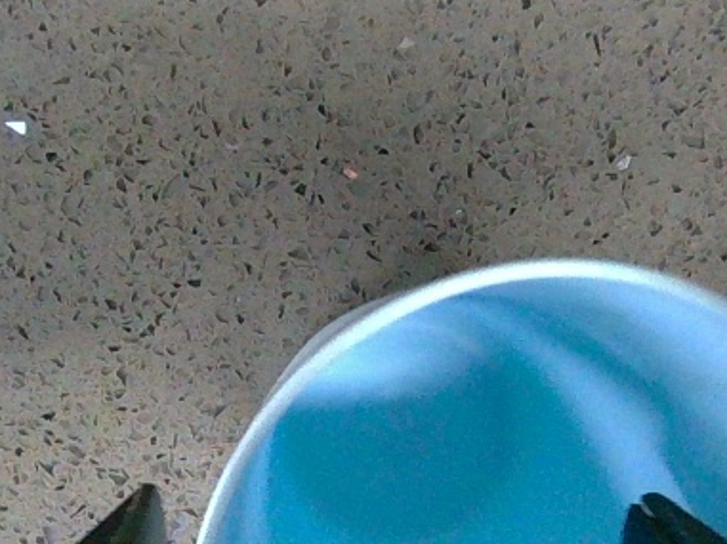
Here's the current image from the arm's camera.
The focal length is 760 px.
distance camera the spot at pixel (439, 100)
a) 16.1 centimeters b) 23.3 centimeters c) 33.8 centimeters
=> a
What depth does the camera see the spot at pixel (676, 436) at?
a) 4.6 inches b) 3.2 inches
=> a
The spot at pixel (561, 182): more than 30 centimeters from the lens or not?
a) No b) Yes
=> a
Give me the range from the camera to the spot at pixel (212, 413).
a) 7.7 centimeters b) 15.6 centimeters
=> b
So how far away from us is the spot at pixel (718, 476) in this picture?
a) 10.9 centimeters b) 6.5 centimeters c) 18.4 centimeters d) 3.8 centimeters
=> a
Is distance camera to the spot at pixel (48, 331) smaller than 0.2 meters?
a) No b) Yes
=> b
